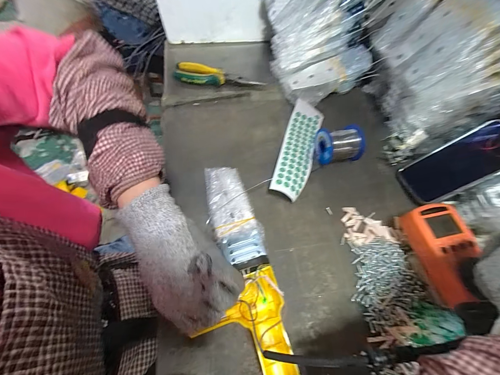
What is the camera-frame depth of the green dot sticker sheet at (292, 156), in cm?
40.4
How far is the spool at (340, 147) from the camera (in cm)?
39.5
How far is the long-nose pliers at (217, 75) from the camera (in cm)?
49.0
